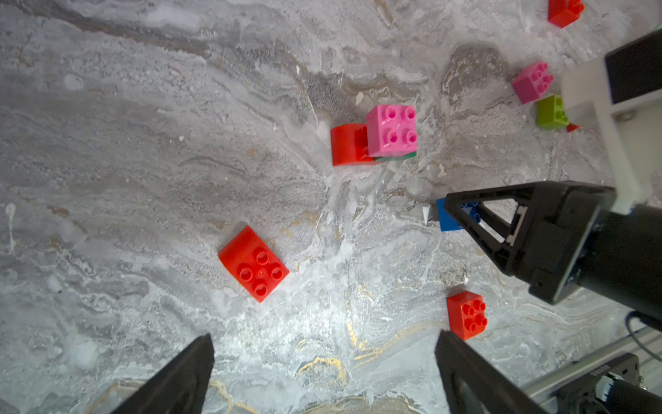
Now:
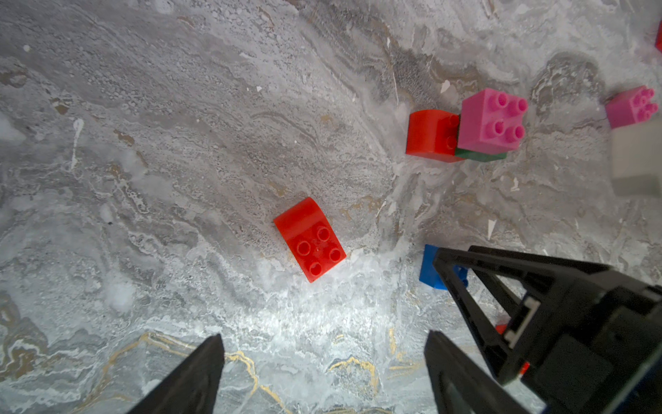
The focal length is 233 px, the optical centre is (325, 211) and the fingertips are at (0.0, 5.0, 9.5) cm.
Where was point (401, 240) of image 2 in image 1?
[344, 244]
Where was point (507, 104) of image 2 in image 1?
[397, 115]
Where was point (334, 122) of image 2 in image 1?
[259, 152]
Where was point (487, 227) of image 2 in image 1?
[422, 213]
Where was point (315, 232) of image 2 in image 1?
[255, 257]
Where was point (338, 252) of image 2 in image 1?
[279, 270]
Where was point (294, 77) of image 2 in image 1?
[213, 121]
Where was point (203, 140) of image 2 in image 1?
[137, 196]
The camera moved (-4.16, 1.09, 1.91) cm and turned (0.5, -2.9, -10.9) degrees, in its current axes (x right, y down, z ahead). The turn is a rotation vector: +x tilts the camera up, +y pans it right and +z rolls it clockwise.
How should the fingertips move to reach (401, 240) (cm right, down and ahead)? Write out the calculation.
Match in image 1: (344, 244)
Lens distortion: small
Corrected for the turn = (344, 244) rotated by (-0.5, 2.9, 10.9) degrees = (349, 250)
Disparity in x = 349 - 401 = -52 px
Pixels from centre = 349 - 325 = 24 px
Depth = (focal length · move right - pixels from centre · move ahead) / disparity = (233 · (-4.16) - 24 · 1.91) / (-52) = (-969.28 - 45.84) / (-52) = -1015.12 / (-52) = 19.5 cm
Right of the camera = (x - centre x) · depth / focal length = (401 - 325) · 19.5 / 233 = 6.4 cm
Down from the camera = (y - centre y) · depth / focal length = (240 - 211) · 19.5 / 233 = 2.4 cm
Offset = (right, down, depth) - fingertips = (6.4, 2.4, 19.5) - (0.0, 5.0, 9.5) = (6.4, -2.6, 10.0) cm
Between the fingers? no
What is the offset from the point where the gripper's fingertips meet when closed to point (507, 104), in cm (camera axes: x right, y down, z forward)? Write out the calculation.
Match in image 1: (397, 115)
Lens distortion: small
Corrected for the turn = (397, 115) rotated by (-0.5, 2.9, 10.9) degrees = (427, 132)
Disparity in x = 427 - 507 = -80 px
Pixels from centre = 427 - 325 = 102 px
Depth = (focal length · move right - pixels from centre · move ahead) / disparity = (233 · (-4.16) - 102 · 1.91) / (-80) = (-969.28 - 194.82) / (-80) = -1164.1 / (-80) = 14.6 cm
Right of the camera ≈ 11.5 cm
Down from the camera ≈ -6.3 cm
Offset = (right, down, depth) - fingertips = (11.5, -6.3, 14.6) - (0.0, 5.0, 9.5) = (11.5, -11.3, 5.1) cm
Between the fingers? no
